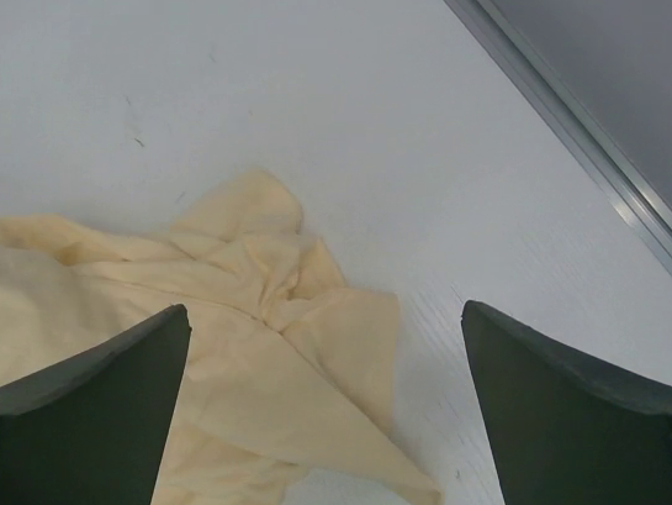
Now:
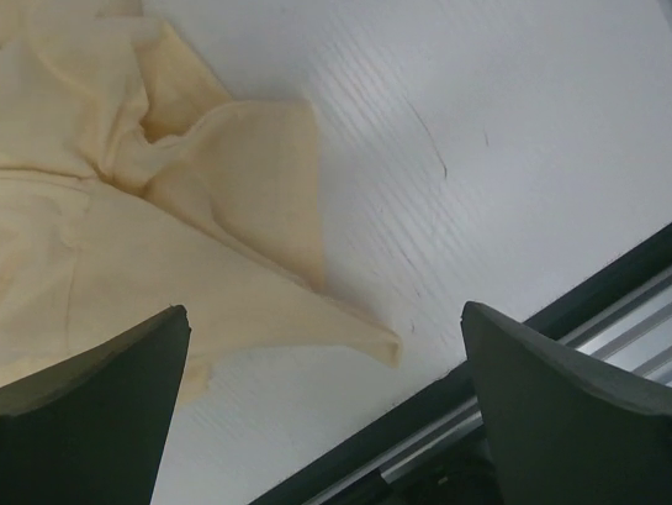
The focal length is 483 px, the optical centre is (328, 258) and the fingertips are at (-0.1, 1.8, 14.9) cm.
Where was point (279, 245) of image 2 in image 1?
[359, 388]
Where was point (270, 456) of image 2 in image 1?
out of view
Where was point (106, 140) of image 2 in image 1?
[267, 298]
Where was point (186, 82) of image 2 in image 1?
[322, 273]
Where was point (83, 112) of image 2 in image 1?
[261, 281]
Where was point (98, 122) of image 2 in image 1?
[267, 288]
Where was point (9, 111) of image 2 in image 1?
[221, 276]
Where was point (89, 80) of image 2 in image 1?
[270, 266]
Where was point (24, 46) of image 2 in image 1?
[241, 243]
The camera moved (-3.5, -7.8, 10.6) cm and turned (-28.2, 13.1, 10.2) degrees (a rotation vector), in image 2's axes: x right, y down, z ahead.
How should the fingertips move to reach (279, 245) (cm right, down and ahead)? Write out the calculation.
In image 1: (359, 388)
Lens distortion: small
Without the rotation = (359, 388) rotated by (28.2, -13.1, -10.2) degrees = (247, 148)
Parallax in y = 148 - 245 = -97 px
Pixels from centre = 148 - 258 = -110 px
Depth = (focal length * move down - pixels from centre * move ahead) / parallax = (483 * (-7.8) - (-110) * 10.6) / (-97) = (-3767.4 - (-1166)) / (-97) = -2601.4 / (-97) = 26.8 cm
Right of the camera = (x - centre x) * depth / focal length = (279 - 328) * 26.8 / 483 = -2.7 cm
Down from the camera = (y - centre y) * depth / focal length = (245 - 258) * 26.8 / 483 = -0.7 cm
From the fingertips = (right, down, depth) - fingertips = (-2.7, -0.7, 26.8) - (-0.1, 1.8, 14.9) = (-2.6, -2.5, 11.9) cm
Between the fingers? no
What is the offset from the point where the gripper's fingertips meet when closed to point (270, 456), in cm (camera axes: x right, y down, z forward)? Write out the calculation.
In image 1: out of view, so can't triangulate
Depth ≈ 32.0 cm
Right of the camera = (x - centre x) * depth / focal length = (270 - 328) * 32.0 / 483 = -3.8 cm
Down from the camera = (y - centre y) * depth / focal length = (456 - 258) * 32.0 / 483 = 13.1 cm
From the fingertips = (right, down, depth) - fingertips = (-3.8, 13.1, 32.0) - (-0.1, 1.8, 14.9) = (-3.7, 11.3, 17.1) cm
Between the fingers? no
